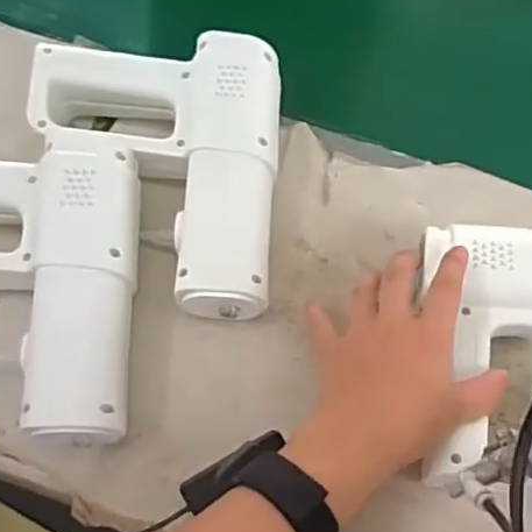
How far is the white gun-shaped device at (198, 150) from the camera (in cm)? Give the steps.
Edges: (210, 31), (212, 319)
Real span ≈ 20.9 cm
Span in pixels = sqrt((212 - 210)^2 + (319 - 31)^2) = 288 px
Focal length ≈ 700 px
Depth = focal length * real span / span in pixels = 700 * 20.9 / 288 = 50.8 cm
